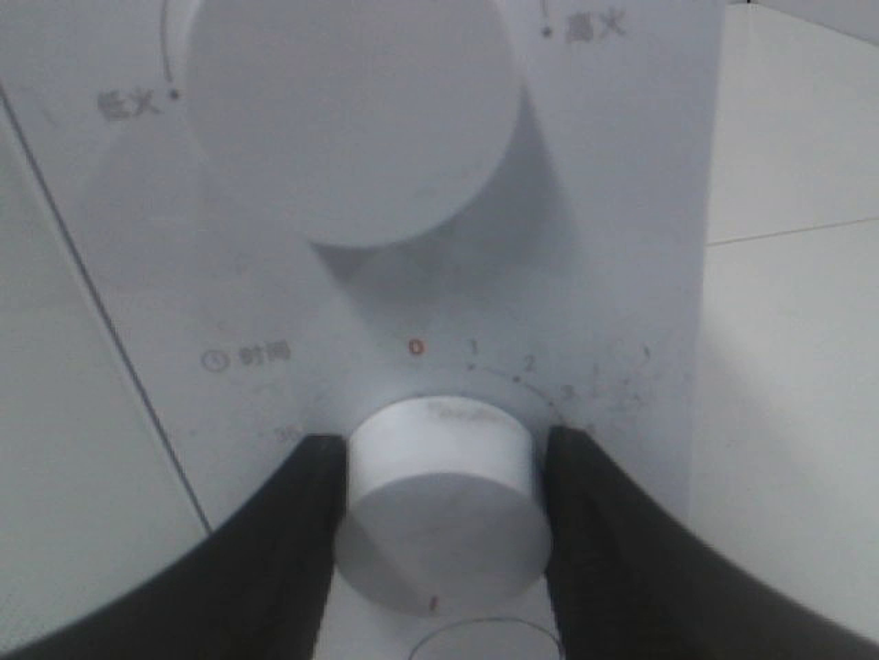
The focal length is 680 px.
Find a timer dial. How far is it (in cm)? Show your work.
Location: (350, 112)
Opposite edges: (192, 124), (514, 124)
Apparent size = 514 − 192 = 322 px
Physical size ≈ 3.5 cm
Distance = focal length × physical size ÷ apparent size = 680 × 3.5 ÷ 322 = 7.4 cm
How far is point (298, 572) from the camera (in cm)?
8.7
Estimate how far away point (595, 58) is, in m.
0.089
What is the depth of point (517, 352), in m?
0.113
